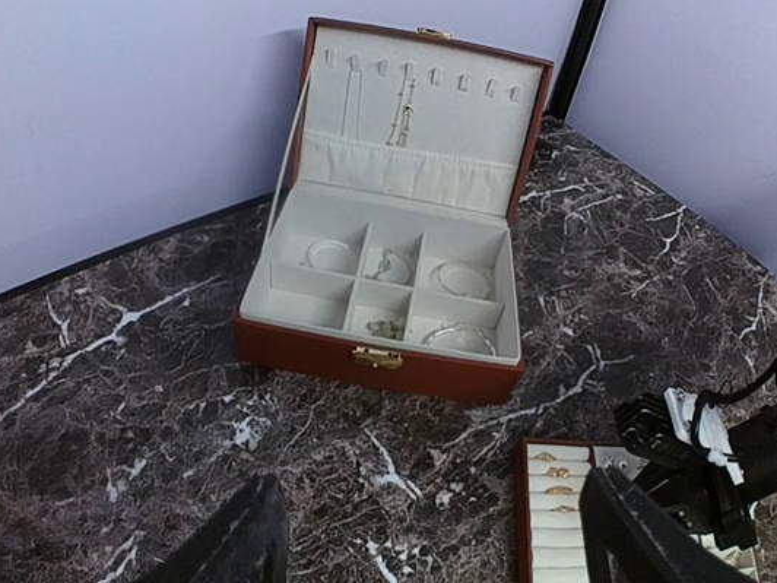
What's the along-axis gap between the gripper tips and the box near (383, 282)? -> 13 inches
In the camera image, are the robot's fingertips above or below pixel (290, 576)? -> above
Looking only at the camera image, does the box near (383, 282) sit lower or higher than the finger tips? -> higher
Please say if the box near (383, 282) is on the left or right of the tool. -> left
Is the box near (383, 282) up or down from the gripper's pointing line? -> down
